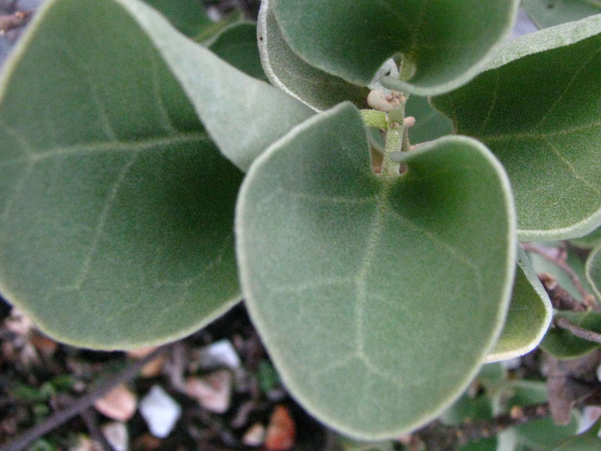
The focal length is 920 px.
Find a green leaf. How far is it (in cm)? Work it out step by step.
Position in the image: (375, 272)
Edges: (343, 105), (405, 431)
Size in the image = √((405 - 343)² + (431 - 105)²) = 332 px
Physical size ≈ 5.0 cm
Depth = focal length · physical size / size in the image = 920 · 5.0 / 332 = 13.9 cm
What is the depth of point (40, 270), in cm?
13.6
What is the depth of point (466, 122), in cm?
16.7
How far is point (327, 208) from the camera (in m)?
0.147
